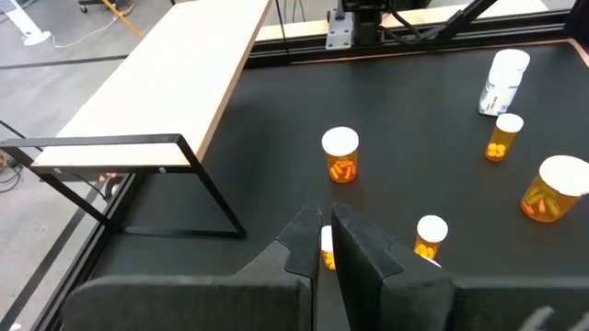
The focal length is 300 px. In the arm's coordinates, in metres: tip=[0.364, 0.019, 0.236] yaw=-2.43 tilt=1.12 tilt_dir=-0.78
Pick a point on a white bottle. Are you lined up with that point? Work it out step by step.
White bottle: at (512, 59)
Going straight down, the gripper lands: below the picture
Error right in the picture ~ 0.253 m
Error up in the picture ~ 0.314 m
Picture right, in the arm's axes = (cos(yaw), sin(yaw)) = (cos(-2.43), sin(-2.43)) = (-0.757, -0.653)
Picture up, in the arm's axes = (-sin(yaw), cos(yaw)) = (0.653, -0.757)
Move = error right * picture right + error up * picture up = 0.253 * (-0.757, -0.653) + 0.314 * (0.653, -0.757) = (0.014, -0.403) m
Goal = tip + move = (0.364, 0.019) + (0.014, -0.403) = (0.378, -0.384) m
Length of the move = sqrt(0.014**2 + (-0.403)**2) = 0.403 m
Lined up (within 0.02 m)? 0.403 >= 0.02, so no
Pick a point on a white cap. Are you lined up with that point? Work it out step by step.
White cap: at (340, 141)
Going straight down, the gripper lands: below the picture
Error right in the picture ~ 0.018 m
Error up in the picture ~ 0.221 m
Picture right, in the arm's axes = (cos(yaw), sin(yaw)) = (cos(-2.43), sin(-2.43)) = (-0.757, -0.653)
Picture up, in the arm's axes = (-sin(yaw), cos(yaw)) = (0.653, -0.757)
Move = error right * picture right + error up * picture up = 0.018 * (-0.757, -0.653) + 0.221 * (0.653, -0.757) = (0.131, -0.179) m
Goal = tip + move = (0.364, 0.019) + (0.131, -0.179) = (0.495, -0.160) m
Length of the move = sqrt(0.131**2 + (-0.179)**2) = 0.222 m
Lined up (within 0.02 m)? 0.222 >= 0.02, so no
